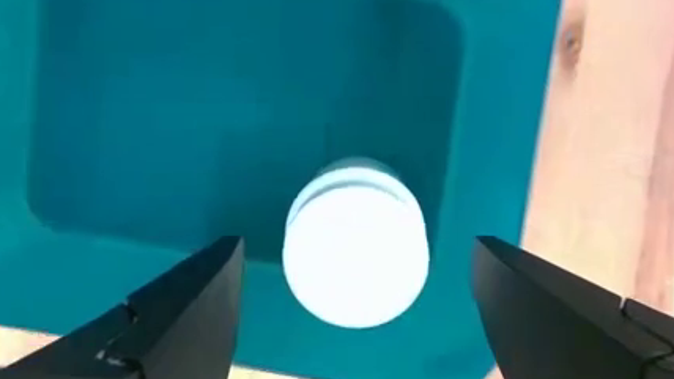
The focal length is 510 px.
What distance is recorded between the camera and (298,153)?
196mm

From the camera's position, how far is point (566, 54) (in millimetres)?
188

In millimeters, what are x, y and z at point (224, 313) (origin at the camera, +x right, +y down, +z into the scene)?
(-20, 22, 89)

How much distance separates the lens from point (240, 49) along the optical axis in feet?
0.632

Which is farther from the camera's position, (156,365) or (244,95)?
(244,95)

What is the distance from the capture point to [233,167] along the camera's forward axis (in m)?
0.198

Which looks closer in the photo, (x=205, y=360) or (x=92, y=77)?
(x=205, y=360)

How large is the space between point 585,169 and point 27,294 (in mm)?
195

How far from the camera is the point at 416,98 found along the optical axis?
0.626ft

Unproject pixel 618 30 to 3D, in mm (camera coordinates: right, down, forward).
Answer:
(102, -58, 186)

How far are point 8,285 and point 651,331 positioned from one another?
0.172 m

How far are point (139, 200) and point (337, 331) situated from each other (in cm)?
10.0

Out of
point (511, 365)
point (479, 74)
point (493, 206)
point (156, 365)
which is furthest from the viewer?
point (479, 74)

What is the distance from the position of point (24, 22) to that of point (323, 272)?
0.159 meters

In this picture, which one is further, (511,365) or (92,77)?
(92,77)

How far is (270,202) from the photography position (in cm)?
19.9

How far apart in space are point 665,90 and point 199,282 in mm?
184

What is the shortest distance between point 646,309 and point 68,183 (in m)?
0.199

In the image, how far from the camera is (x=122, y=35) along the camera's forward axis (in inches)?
7.65

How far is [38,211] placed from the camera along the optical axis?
203 mm

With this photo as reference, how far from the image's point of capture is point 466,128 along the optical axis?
185 millimetres

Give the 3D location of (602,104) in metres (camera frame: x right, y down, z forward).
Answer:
(0.097, -0.031, 0.189)

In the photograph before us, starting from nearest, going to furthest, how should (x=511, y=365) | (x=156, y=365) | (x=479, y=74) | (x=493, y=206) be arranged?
(x=156, y=365) < (x=511, y=365) < (x=493, y=206) < (x=479, y=74)
